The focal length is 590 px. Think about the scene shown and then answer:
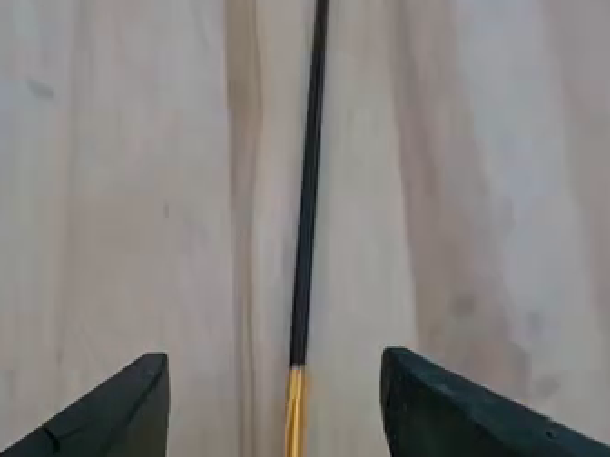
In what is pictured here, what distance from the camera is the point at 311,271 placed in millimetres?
156

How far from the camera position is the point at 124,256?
153 mm

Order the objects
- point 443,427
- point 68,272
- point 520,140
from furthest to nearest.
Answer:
1. point 520,140
2. point 68,272
3. point 443,427

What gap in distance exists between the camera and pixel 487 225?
16.5 centimetres

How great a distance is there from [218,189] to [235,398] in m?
0.056

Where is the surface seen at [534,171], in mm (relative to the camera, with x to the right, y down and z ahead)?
(61, -15, 171)

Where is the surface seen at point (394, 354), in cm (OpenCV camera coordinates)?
(1.5, 2.2, 10.7)

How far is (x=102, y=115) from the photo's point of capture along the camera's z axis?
0.165 m

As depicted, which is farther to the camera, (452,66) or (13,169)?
(452,66)

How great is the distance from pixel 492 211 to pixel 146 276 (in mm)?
94

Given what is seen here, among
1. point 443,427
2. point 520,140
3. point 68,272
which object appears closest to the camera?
point 443,427

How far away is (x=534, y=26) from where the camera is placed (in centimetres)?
18.6

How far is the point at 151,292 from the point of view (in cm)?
15.0

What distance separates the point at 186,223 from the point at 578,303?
103 mm

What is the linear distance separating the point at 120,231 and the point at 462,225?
91 millimetres

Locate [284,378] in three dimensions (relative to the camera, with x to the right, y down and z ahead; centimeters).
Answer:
(-0.6, 3.8, 14.7)

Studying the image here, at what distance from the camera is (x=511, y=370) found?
15.3 cm

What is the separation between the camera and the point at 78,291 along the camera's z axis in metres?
0.149

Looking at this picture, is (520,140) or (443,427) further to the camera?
(520,140)

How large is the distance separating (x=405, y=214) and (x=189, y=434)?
0.081 m

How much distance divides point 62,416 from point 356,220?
10.3cm

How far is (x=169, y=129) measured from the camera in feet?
0.544

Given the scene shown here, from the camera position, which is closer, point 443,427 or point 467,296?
point 443,427
